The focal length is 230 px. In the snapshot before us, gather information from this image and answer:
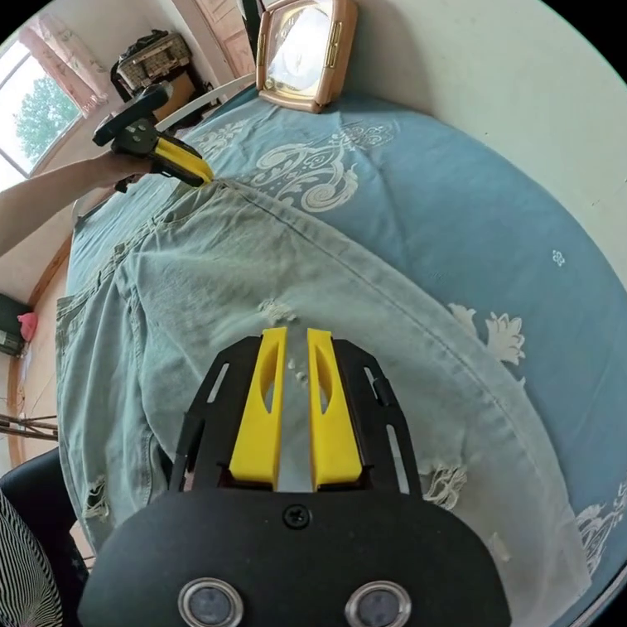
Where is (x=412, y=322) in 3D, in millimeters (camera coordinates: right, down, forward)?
(125, 10, 284)

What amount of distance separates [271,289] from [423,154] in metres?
0.423

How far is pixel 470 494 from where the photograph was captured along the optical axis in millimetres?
189

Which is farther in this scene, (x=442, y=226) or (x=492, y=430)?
(x=442, y=226)

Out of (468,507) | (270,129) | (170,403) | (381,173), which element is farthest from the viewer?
(270,129)

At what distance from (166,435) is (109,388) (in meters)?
0.202

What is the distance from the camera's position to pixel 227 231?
1.356 ft

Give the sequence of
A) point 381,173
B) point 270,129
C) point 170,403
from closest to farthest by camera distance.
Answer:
1. point 170,403
2. point 381,173
3. point 270,129

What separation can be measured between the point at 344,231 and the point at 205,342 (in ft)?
0.883

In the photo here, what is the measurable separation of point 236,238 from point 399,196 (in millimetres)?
295

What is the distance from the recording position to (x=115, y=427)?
11.26 inches

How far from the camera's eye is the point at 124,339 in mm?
359

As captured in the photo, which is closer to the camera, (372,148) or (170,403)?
(170,403)

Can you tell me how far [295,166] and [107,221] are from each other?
72.9 centimetres

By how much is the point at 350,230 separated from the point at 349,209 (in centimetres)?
4.9

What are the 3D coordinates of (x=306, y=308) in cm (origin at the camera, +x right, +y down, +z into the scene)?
(-0.9, -0.7, 31.7)

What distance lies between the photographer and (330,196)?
39.7 centimetres

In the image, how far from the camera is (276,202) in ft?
1.383

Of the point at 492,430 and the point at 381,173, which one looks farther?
the point at 381,173

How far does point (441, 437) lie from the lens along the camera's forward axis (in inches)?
8.90

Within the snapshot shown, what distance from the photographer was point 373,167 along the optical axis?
1.327 feet

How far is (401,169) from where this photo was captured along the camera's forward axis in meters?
0.392

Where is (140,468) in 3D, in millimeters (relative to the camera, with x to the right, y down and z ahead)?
(-241, 210, 223)
